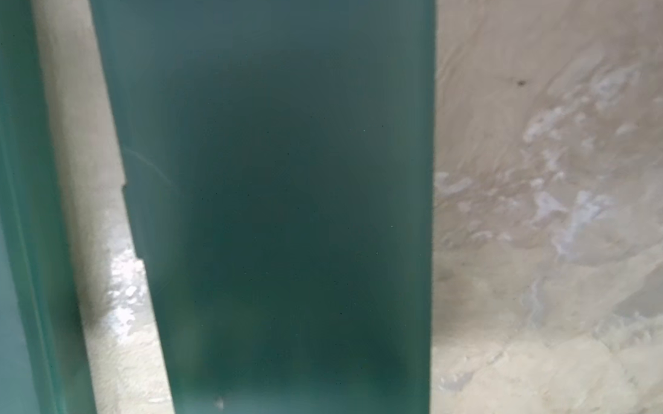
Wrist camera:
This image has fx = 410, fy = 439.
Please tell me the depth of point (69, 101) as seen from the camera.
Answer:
10.4cm
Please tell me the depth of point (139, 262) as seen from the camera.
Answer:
11.8cm
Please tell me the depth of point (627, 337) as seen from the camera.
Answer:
14.8cm
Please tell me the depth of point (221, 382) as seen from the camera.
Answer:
11.3cm
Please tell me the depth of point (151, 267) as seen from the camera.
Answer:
10.3cm
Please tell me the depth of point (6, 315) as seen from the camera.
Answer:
9.5cm
